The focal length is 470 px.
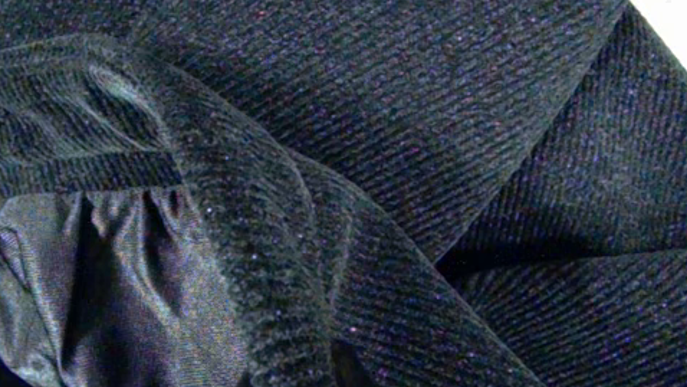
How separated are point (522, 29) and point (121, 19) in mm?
113

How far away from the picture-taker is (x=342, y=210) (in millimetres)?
126

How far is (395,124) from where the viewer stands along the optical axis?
133mm

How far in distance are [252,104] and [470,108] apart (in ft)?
0.202

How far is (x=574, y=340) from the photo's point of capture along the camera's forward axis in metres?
0.147

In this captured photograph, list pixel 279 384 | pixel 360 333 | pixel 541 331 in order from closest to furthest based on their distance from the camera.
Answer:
pixel 279 384
pixel 360 333
pixel 541 331

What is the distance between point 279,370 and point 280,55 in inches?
3.48

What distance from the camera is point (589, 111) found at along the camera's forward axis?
0.153 metres

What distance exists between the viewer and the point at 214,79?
13.1 centimetres

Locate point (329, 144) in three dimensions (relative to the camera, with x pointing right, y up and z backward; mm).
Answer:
(-4, 14, -133)

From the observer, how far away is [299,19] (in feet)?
0.420

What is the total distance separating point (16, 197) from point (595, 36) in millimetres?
187

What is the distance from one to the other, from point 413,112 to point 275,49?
0.043 m

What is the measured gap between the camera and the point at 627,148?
6.11 inches

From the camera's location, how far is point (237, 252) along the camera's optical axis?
8.4 cm

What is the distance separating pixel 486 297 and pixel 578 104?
0.222 feet

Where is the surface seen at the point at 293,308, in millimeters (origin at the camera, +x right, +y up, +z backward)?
(-9, -20, -81)

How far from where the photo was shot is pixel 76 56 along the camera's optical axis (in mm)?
121

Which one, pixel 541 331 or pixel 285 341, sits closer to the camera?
pixel 285 341

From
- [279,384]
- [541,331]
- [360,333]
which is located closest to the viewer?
[279,384]

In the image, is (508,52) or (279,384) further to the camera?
(508,52)

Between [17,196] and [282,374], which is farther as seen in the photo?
[17,196]

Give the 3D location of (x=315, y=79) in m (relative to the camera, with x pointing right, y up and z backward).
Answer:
(-0.008, 0.032, -0.131)
